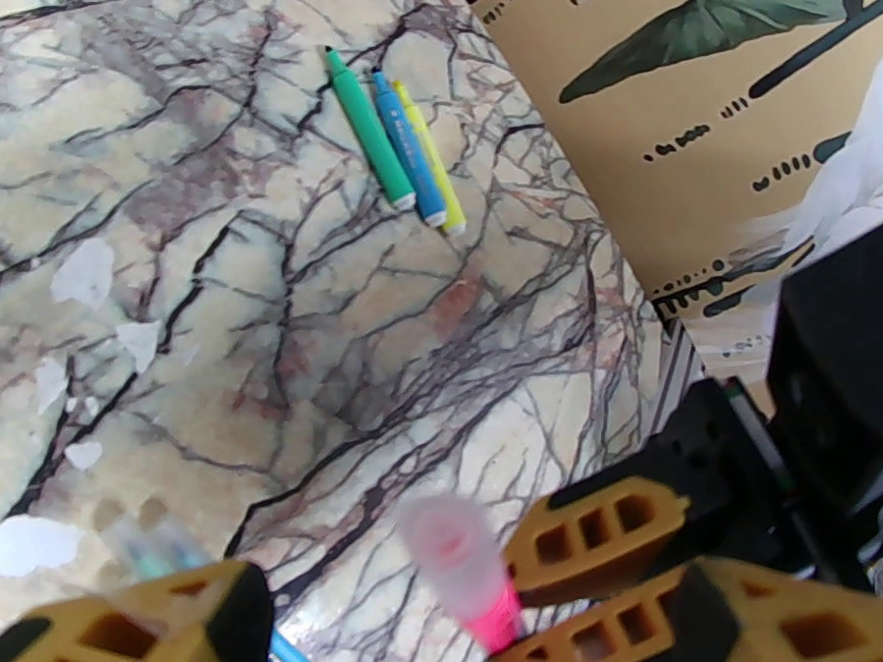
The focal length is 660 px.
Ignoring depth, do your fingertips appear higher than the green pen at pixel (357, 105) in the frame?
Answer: No.
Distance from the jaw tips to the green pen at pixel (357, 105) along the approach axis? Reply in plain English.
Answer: That'd be 0.354 m.
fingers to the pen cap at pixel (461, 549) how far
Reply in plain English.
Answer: approx 0.018 m
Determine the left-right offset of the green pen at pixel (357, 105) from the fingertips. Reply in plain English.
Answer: 0.056 m left.
